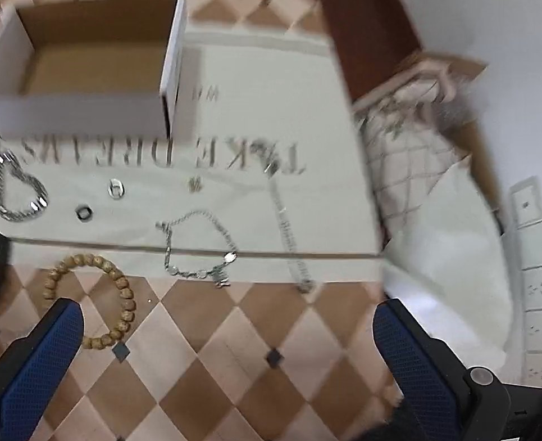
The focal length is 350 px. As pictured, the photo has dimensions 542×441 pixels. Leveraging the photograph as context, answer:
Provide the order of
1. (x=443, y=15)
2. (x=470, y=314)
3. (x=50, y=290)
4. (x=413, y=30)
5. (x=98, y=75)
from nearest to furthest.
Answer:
(x=50, y=290)
(x=98, y=75)
(x=470, y=314)
(x=443, y=15)
(x=413, y=30)

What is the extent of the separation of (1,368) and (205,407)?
0.213m

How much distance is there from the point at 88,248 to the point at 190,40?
0.772 feet

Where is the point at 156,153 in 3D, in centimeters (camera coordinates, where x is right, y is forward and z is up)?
(-9.8, 28.5, 5.8)

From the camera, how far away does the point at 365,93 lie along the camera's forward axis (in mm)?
930

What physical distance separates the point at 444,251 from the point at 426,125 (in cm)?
30.8

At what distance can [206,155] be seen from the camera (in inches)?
11.55

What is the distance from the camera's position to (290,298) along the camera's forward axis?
0.278m

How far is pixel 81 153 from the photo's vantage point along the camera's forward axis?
0.886 feet

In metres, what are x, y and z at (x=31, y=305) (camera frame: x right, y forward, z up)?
(-0.193, 0.229, -0.074)

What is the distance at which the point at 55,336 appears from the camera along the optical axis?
0.081 meters

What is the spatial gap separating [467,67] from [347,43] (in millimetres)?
461

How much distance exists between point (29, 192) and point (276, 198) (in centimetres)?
22.1

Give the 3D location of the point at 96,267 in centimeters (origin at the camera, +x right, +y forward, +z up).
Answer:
(-13.8, 25.0, -3.9)

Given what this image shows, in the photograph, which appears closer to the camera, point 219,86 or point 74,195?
point 74,195

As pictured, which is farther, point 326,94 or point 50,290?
point 326,94

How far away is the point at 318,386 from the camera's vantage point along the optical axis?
0.866 ft

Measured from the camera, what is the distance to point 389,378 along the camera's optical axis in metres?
0.278

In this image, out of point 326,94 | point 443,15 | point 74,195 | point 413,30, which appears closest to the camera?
point 74,195

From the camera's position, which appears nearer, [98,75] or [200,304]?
[200,304]

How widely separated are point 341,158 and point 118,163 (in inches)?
8.04

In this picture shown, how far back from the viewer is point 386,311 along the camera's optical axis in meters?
0.105

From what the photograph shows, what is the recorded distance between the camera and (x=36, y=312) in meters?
0.228
